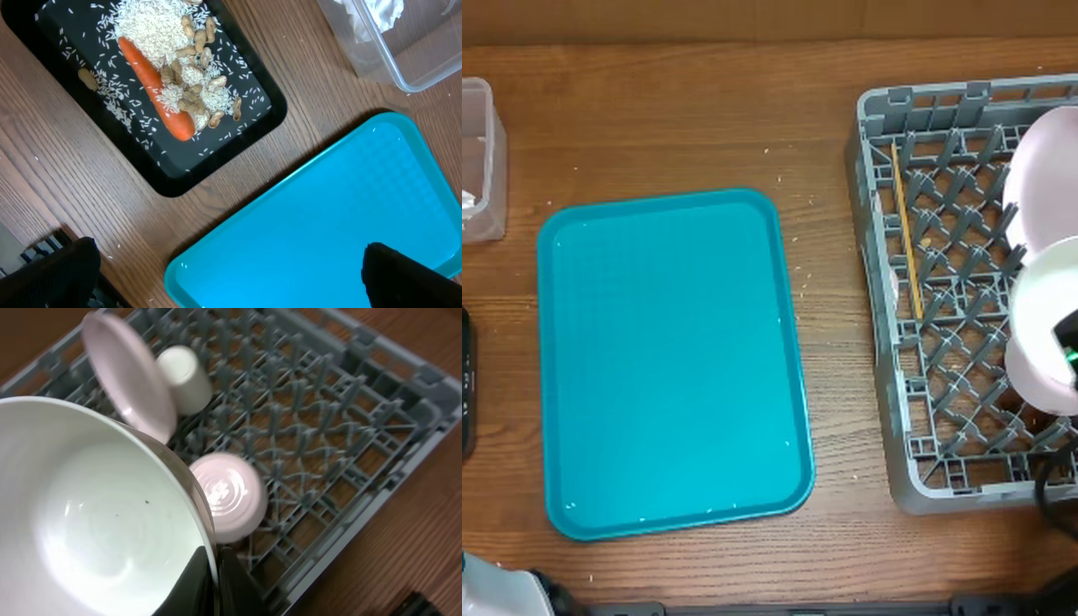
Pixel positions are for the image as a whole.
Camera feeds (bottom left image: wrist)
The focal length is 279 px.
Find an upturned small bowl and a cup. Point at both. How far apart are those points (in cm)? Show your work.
Upturned small bowl: at (229, 496), depth ≈ 33.1 cm
Cup: at (184, 378), depth ≈ 36.7 cm
Difference in the image plane ≈ 16.2 cm
Depth difference = 36.7 − 33.1 = 3.6 cm
Straight-line distance = √(difference in the image plane² + depth difference²) = √(16.2² + 3.6²) = 16.6 cm
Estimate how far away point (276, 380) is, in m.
0.468
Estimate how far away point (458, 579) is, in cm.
35.2
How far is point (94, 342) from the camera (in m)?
0.374
